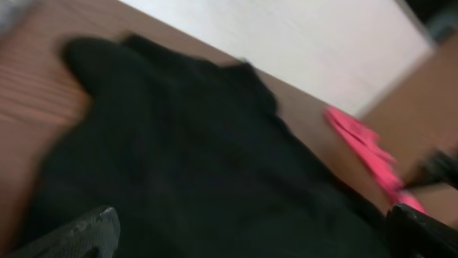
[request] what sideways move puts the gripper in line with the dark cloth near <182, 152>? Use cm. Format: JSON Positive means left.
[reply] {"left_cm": 8.6}
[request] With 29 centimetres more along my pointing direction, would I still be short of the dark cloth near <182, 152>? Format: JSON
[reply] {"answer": false}
